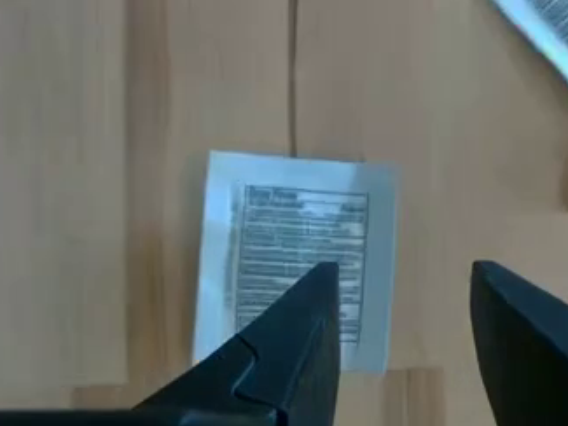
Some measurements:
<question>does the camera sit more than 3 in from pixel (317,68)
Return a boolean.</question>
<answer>True</answer>
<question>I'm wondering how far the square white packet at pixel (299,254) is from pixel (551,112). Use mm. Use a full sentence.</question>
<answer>Between pixel (551,112) and the square white packet at pixel (299,254), the distance is 83 mm.</answer>
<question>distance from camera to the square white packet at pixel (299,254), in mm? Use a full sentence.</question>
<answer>The square white packet at pixel (299,254) sits 157 mm from the camera.</answer>
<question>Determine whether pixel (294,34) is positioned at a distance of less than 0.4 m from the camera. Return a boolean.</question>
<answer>True</answer>
